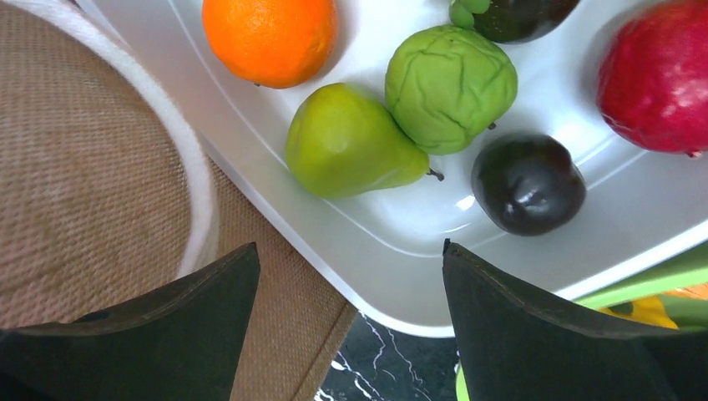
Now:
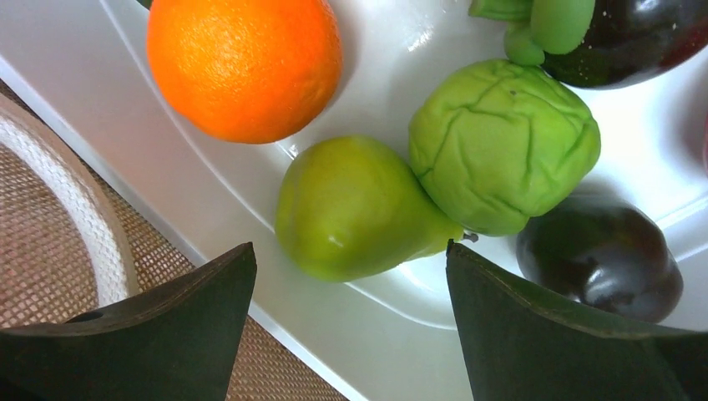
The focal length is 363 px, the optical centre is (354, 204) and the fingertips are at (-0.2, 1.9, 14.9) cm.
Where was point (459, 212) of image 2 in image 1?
[418, 129]
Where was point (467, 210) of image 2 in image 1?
[423, 126]
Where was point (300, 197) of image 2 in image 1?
[303, 126]
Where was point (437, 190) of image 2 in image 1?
[403, 116]
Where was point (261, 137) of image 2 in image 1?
[279, 77]
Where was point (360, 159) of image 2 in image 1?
[348, 96]
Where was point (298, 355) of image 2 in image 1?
[306, 257]
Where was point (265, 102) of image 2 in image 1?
[283, 47]
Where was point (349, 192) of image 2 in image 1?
[340, 116]
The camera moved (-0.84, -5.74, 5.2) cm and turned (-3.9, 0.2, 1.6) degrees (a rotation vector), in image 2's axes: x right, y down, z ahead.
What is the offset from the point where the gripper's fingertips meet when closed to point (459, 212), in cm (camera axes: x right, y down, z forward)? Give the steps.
Match in image 1: (418, 129)
Lens distortion: small
With the camera's turn undone = (418, 129) rotated by (3.9, -0.2, -1.6) degrees = (415, 101)
Parallax in y = 101 − 212 = -111 px
Pixels from centre = 101 − 204 = -103 px
Depth = (focal length × move down − pixels from centre × move ahead) / parallax = (363 × (-5.74) − (-103) × 5.2) / (-111) = (-2083.62 − (-535.6)) / (-111) = -1548.02 / (-111) = 13.9 cm
Right of the camera = (x − centre x) × depth / focal length = (459 − 354) × 13.9 / 363 = 4.0 cm
Down from the camera = (y − centre y) × depth / focal length = (212 − 204) × 13.9 / 363 = 0.3 cm
Offset = (right, down, depth) − fingertips = (4.0, 0.3, 13.9) − (-0.2, 1.9, 14.9) = (4.2, -1.6, -1.0) cm
Between the fingers? no
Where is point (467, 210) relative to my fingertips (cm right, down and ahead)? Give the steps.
Match in image 1: (423, 126)
Lens distortion: small
With the camera's turn undone = (423, 126) rotated by (3.9, -0.2, -1.6) degrees = (420, 98)
Parallax in y = 98 − 210 = -112 px
Pixels from centre = 98 − 204 = -106 px
Depth = (focal length × move down − pixels from centre × move ahead) / parallax = (363 × (-5.74) − (-106) × 5.2) / (-112) = (-2083.62 − (-551.2)) / (-112) = -1532.42 / (-112) = 13.7 cm
Right of the camera = (x − centre x) × depth / focal length = (467 − 354) × 13.7 / 363 = 4.3 cm
Down from the camera = (y − centre y) × depth / focal length = (210 − 204) × 13.7 / 363 = 0.2 cm
Offset = (right, down, depth) − fingertips = (4.3, 0.2, 13.7) − (-0.2, 1.9, 14.9) = (4.5, -1.7, -1.2) cm
Between the fingers? no
